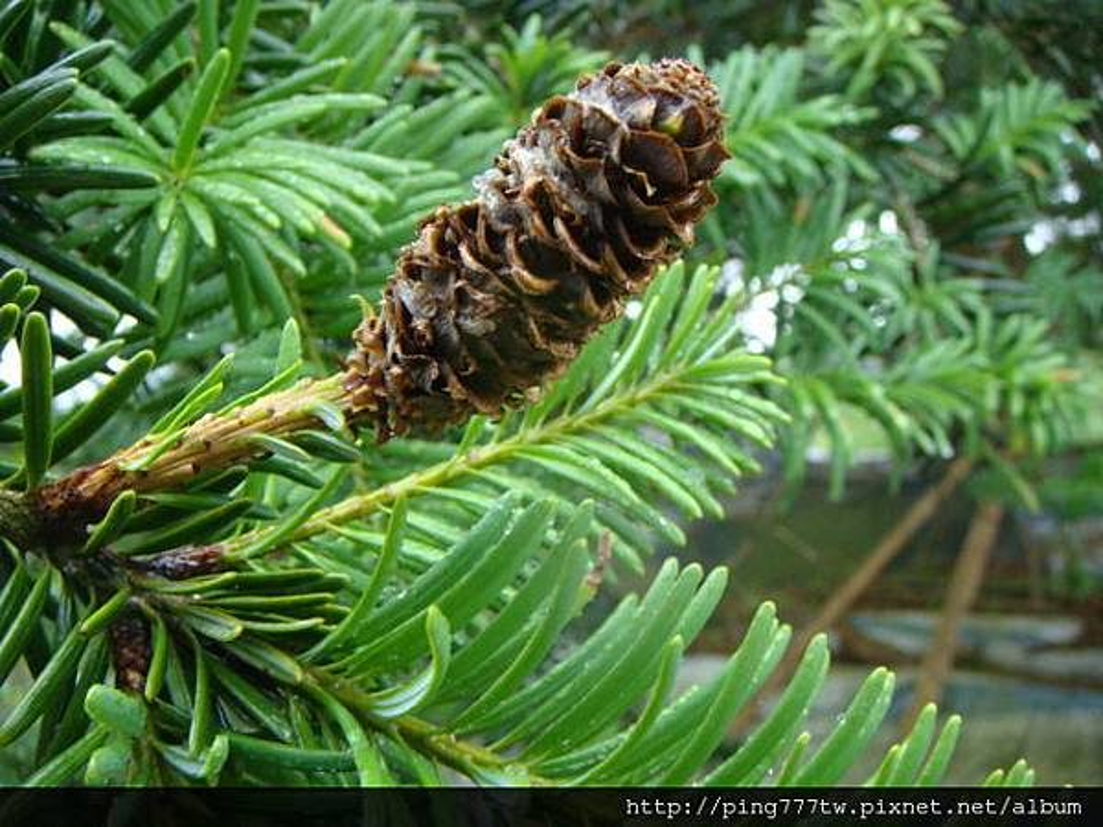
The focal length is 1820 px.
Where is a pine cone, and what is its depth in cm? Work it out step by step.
Location: (541, 247)
Edges: (375, 416), (710, 81)
Size in pixels = sqrt((710 - 375)**2 + (416 - 81)**2) = 474 px
Physical size ~ 6.5 cm
Depth = focal length * physical size / size in pixels = 1820 * 6.5 / 474 = 25.0 cm
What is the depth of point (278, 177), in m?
0.29
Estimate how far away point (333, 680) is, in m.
0.25
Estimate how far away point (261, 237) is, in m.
0.29
